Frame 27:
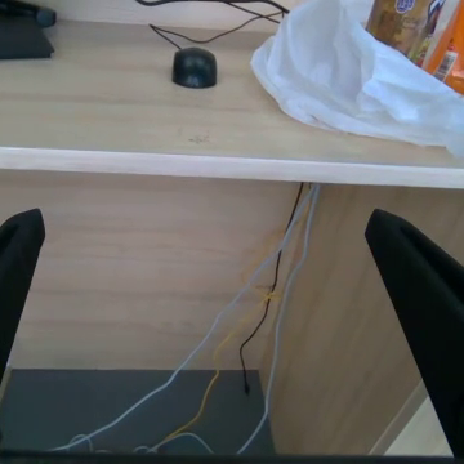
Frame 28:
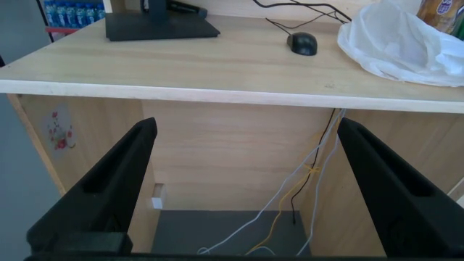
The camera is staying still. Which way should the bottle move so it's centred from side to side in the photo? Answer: right
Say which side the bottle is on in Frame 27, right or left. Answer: right
